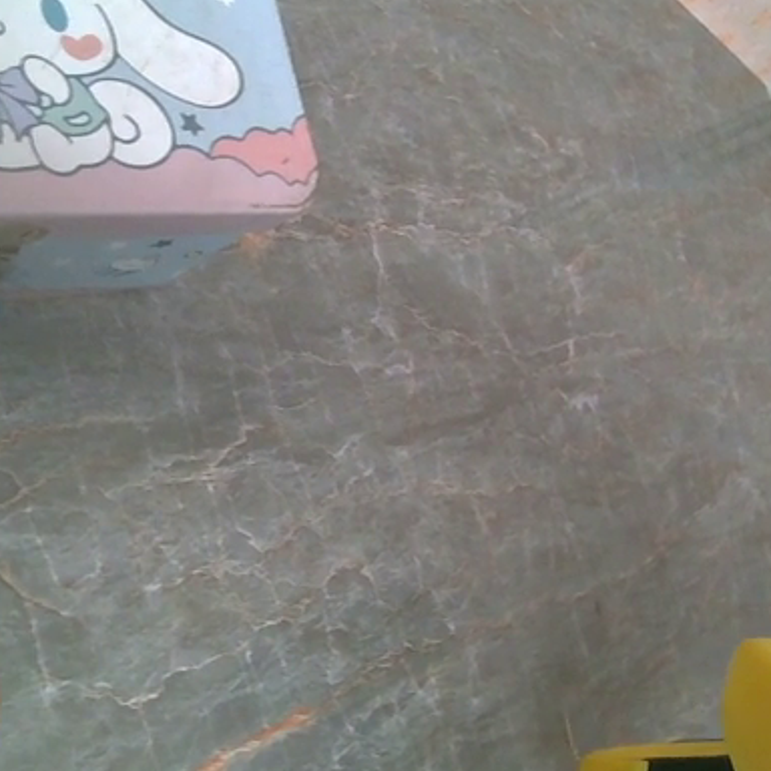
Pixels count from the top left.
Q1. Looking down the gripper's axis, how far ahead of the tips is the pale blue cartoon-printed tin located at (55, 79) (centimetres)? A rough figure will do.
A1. 11 cm.

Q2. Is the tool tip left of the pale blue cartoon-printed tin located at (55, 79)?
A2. No.

